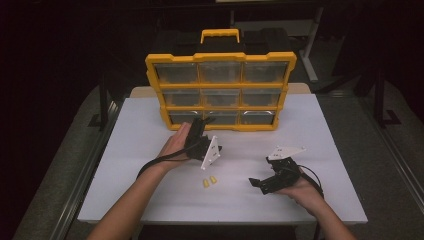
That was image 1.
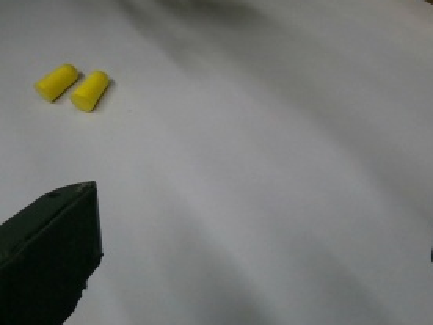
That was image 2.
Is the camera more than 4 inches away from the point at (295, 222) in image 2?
yes

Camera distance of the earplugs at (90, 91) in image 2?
That's 7.4 inches.

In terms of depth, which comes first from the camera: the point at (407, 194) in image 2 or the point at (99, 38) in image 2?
the point at (407, 194) in image 2

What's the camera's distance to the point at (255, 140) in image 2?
Roughly 6.5 inches from the viewpoint.

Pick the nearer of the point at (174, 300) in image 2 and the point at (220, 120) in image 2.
Should be the point at (174, 300) in image 2.

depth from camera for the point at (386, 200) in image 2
5.4 inches from the camera.

